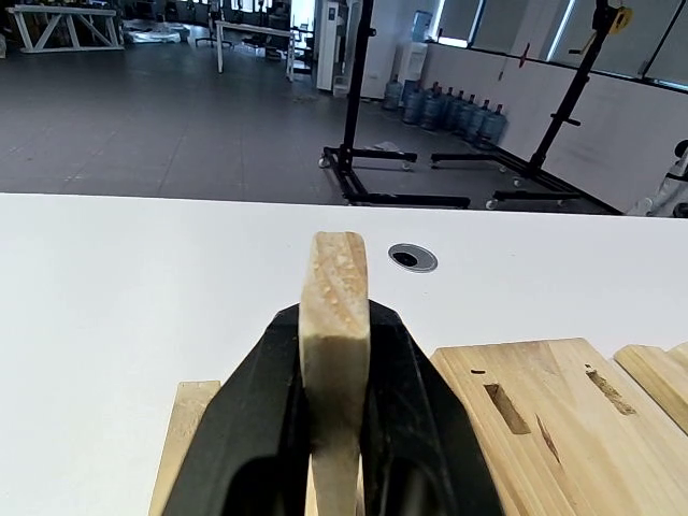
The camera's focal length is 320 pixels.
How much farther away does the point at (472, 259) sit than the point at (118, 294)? 5.0 inches.
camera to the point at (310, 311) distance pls 2.5 inches.
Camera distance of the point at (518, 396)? 8.6 inches.
